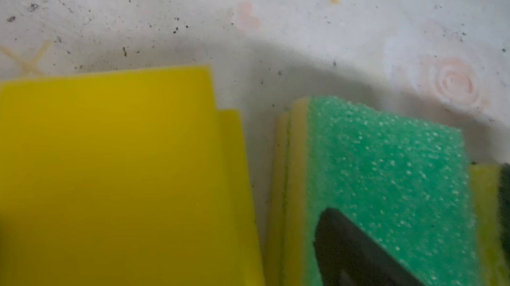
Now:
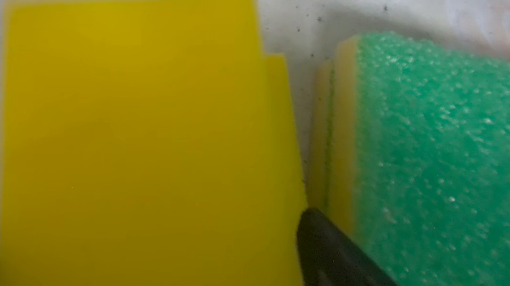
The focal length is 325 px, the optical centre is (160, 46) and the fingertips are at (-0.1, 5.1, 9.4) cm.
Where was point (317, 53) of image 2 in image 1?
[277, 103]
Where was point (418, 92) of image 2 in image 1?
[354, 148]
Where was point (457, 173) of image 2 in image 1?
[384, 216]
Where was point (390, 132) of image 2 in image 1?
[332, 183]
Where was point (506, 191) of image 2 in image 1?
[422, 230]
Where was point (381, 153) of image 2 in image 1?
[325, 201]
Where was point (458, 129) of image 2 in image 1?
[385, 179]
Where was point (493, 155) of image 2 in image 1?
[412, 201]
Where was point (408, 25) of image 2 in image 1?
[352, 79]
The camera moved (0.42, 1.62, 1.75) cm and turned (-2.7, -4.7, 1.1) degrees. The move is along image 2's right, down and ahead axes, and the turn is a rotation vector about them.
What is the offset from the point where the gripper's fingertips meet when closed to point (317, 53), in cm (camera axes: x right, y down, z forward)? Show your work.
Match in image 1: (277, 103)
Lens distortion: small, but non-square pixels can throw off triangulation
Depth ≈ 15.1 cm
Right of the camera = (x - centre x) * depth / focal length = (317 - 160) * 15.1 / 325 = 7.3 cm
Down from the camera = (y - centre y) * depth / focal length = (53 - 46) * 15.1 / 325 = 0.3 cm
From the fingertips = (right, down, depth) - fingertips = (7.3, 0.3, 15.1) - (-0.1, 5.1, 9.4) = (7.4, -4.8, 5.7) cm
Would the fingertips close on that exact spot? no
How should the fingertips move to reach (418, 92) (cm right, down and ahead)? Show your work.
Match in image 1: (354, 148)
Lens distortion: small, but non-square pixels can throw off triangulation
Depth ≈ 10.4 cm
Right of the camera = (x - centre x) * depth / focal length = (418 - 160) * 10.4 / 325 = 8.3 cm
Down from the camera = (y - centre y) * depth / focal length = (92 - 46) * 10.4 / 325 = 1.5 cm
From the fingertips = (right, down, depth) - fingertips = (8.3, 1.5, 10.4) - (-0.1, 5.1, 9.4) = (8.4, -3.6, 1.0) cm
Would the fingertips close on that exact spot? no
